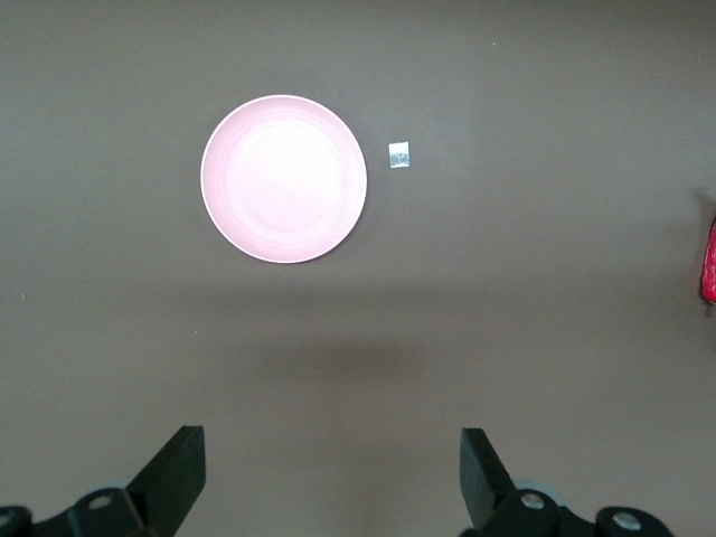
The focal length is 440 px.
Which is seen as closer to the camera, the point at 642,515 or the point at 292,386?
the point at 642,515

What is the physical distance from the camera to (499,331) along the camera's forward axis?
58.2 cm

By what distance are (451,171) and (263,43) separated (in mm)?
277

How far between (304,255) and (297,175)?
100 millimetres

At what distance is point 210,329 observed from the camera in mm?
571

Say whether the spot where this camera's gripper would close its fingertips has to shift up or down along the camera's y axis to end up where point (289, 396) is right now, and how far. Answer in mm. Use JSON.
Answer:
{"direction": "down", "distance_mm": 105}

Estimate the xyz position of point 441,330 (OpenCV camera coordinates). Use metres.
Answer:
(0.107, 0.076, 0.580)

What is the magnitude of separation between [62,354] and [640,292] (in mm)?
779

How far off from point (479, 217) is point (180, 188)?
381 mm

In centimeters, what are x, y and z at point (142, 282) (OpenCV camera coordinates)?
(-28.4, 1.2, 55.9)

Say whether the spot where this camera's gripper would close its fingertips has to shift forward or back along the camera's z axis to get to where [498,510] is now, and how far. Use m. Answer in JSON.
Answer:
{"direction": "back", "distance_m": 0.060}

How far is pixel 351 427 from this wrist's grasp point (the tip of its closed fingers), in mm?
459

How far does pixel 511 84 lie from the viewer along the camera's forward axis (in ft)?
1.752

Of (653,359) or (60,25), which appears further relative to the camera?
(653,359)

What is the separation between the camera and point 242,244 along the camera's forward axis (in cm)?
53.7

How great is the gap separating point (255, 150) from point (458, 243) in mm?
280

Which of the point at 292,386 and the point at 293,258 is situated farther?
the point at 292,386

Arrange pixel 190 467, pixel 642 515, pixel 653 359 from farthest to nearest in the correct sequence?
1. pixel 653 359
2. pixel 190 467
3. pixel 642 515

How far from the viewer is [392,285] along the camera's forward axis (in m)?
0.569

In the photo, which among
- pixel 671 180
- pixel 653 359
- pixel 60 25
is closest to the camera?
pixel 60 25

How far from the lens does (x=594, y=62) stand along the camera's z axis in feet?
1.747

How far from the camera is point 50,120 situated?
0.526 meters

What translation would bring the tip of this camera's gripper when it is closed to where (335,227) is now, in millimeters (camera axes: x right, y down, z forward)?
(-23, -120, 380)

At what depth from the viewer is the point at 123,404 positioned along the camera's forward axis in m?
0.584

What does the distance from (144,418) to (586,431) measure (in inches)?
24.24

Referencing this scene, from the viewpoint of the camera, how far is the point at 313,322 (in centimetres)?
57.4

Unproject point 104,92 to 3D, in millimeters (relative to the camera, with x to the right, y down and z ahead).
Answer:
(-313, -221, 523)
